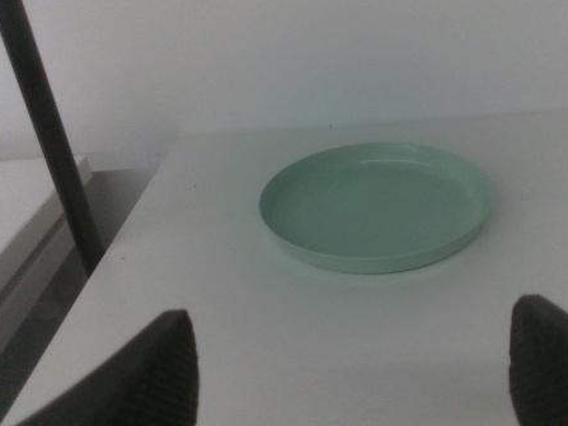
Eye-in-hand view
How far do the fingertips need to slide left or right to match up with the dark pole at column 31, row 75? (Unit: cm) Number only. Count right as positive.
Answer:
-21
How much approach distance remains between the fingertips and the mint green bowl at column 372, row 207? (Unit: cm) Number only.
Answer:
35
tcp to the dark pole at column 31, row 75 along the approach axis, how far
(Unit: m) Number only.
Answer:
0.29
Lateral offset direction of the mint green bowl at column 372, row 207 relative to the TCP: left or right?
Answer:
right
